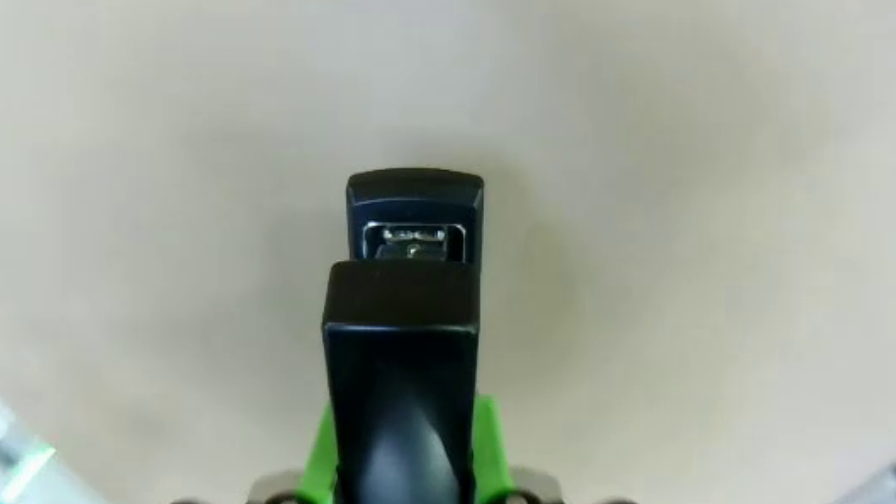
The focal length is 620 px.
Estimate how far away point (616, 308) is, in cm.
19.9
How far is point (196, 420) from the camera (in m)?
0.258
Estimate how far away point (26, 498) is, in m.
0.407
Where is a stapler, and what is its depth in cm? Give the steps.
Position in the image: (403, 382)
Endpoints: (328, 377), (476, 381)
Size in pixels = sqrt((476 - 328)**2 + (381 - 377)**2) = 148 px
True size ~ 2.6 cm
Distance from the camera = focal length * true size / size in pixels = 620 * 2.6 / 148 = 10.9 cm
